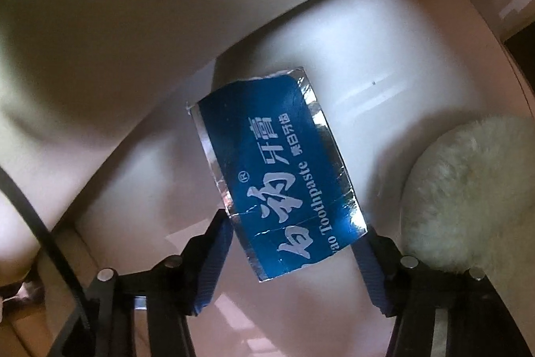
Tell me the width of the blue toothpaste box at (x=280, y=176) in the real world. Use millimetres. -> It measures about 48 millimetres.
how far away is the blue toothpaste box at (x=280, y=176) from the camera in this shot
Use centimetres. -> Around 9.0 centimetres.
